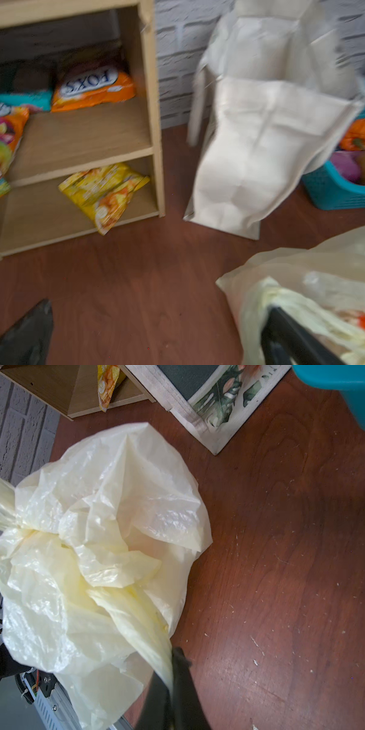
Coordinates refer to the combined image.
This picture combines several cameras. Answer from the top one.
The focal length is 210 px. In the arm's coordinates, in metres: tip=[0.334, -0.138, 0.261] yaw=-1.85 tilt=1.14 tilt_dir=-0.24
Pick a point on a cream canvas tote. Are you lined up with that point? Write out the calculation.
Cream canvas tote: pixel (263, 132)
Going straight down, the gripper lands at: (166, 347)
Error right in the picture: about 0.123 m
Error up in the picture: about 0.174 m
Picture right, in the arm's axes = (cos(yaw), sin(yaw)) = (cos(-1.85), sin(-1.85)) = (-0.276, -0.961)
Picture up, in the arm's axes = (-sin(yaw), cos(yaw)) = (0.961, -0.276)
Move = error right * picture right + error up * picture up = 0.123 * (-0.276, -0.961) + 0.174 * (0.961, -0.276) = (0.133, -0.166) m
Target = tip + move = (0.334, -0.138) + (0.133, -0.166) = (0.467, -0.304) m
Length of the move = sqrt(0.133^2 + (-0.166)^2) = 0.213 m
Lined up (within 0.02 m)? 0.213 >= 0.02, so no
